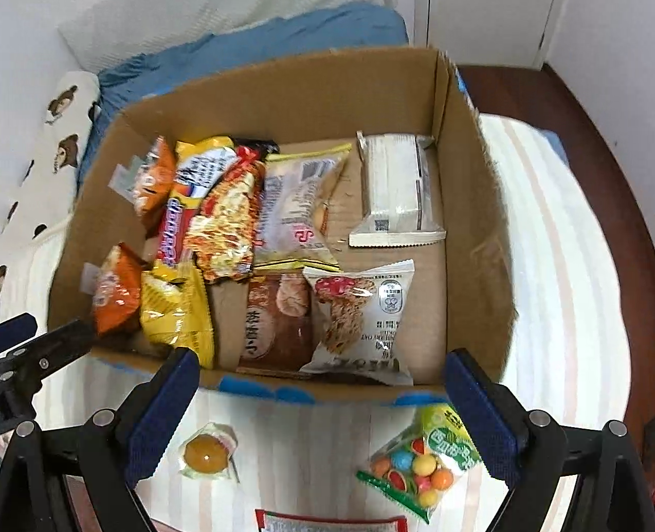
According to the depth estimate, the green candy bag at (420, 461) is 7.6 inches from the camera.
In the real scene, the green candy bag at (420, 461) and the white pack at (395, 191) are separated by 8.2 inches, point to point.
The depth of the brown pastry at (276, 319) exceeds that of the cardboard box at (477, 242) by 2.7 inches.
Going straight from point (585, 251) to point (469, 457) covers 8.5 inches.
